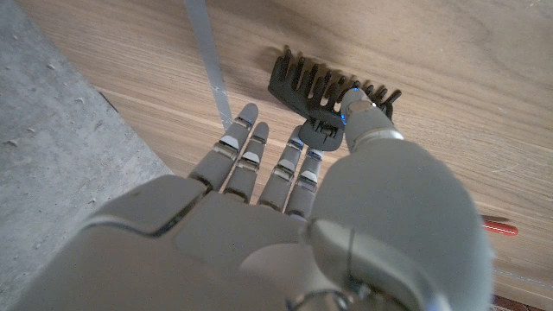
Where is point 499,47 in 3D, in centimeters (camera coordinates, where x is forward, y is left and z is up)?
(12.0, -13.7, 6.6)

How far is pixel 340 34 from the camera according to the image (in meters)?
0.138

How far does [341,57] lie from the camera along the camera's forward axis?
0.151 metres

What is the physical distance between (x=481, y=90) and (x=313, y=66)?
12.6 cm

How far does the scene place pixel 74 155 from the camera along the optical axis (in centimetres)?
29.2

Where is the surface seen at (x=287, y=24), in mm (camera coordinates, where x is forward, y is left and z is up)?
(143, -5, 95)

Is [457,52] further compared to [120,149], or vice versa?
[120,149]

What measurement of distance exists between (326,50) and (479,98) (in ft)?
0.407

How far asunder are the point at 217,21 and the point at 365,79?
0.129 meters

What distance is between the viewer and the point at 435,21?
0.118m

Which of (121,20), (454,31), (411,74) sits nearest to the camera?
(454,31)

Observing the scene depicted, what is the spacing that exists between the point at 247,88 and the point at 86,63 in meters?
0.224

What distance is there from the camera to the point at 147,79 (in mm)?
240

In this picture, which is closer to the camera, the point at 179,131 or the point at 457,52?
the point at 457,52

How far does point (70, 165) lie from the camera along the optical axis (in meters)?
0.291

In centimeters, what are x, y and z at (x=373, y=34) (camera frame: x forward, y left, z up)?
(13.3, -6.5, 8.2)

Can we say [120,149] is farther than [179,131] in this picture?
Yes

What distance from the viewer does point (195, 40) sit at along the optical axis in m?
0.175

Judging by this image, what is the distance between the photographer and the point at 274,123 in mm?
242

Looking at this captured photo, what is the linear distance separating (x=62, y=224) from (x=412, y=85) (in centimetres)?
49.5

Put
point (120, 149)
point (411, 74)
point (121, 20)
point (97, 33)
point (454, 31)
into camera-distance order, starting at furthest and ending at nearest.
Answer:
point (120, 149) → point (97, 33) → point (121, 20) → point (411, 74) → point (454, 31)

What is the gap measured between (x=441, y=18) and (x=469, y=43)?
0.026 m

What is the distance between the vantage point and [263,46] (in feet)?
0.530
